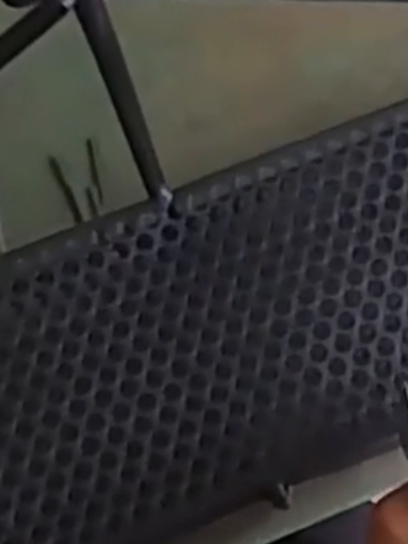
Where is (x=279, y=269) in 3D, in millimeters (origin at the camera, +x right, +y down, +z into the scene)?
(35, -1, 422)

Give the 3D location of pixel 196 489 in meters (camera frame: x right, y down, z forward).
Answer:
(-0.003, 0.093, 0.398)

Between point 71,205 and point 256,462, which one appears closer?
point 256,462

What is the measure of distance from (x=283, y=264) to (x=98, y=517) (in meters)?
0.137

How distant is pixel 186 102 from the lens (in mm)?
533

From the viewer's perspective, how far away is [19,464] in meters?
0.409

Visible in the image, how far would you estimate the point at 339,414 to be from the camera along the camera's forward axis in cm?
39.7

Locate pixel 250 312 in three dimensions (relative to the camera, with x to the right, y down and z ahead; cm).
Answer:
(2.1, 1.9, 41.9)

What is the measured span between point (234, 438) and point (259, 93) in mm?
220

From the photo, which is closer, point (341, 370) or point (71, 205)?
point (341, 370)

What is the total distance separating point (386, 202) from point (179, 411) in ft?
0.441

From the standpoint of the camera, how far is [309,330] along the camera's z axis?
1.346ft

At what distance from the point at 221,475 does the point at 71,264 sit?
120 millimetres

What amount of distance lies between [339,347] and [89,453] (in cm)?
11.8

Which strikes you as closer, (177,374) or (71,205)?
(177,374)

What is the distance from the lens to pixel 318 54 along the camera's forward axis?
0.536 metres

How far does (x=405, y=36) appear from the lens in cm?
53.4

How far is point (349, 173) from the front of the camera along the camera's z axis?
16.88 inches

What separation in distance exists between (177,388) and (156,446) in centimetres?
2.7

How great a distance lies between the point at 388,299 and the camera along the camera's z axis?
410 mm

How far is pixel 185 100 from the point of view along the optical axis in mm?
533
